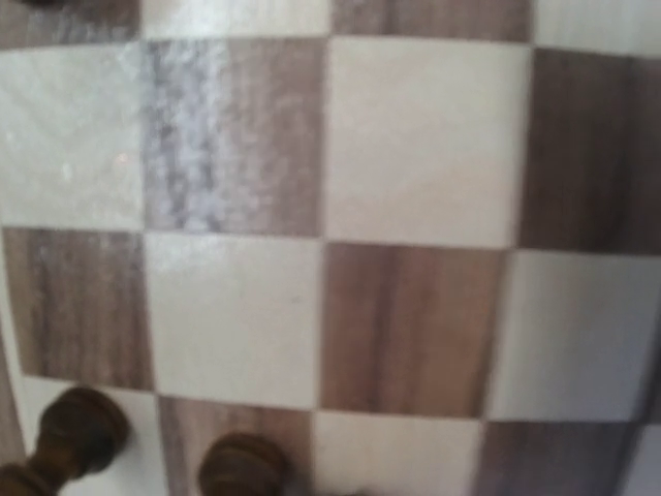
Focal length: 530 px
[INFO] straight-line distance the surface at <352, 257> to the surface at <167, 275>: 3.1 cm
[INFO] the surface at <369, 468> depth estimate: 9.3 cm
[INFO] the surface at <167, 275> camera depth: 8.7 cm
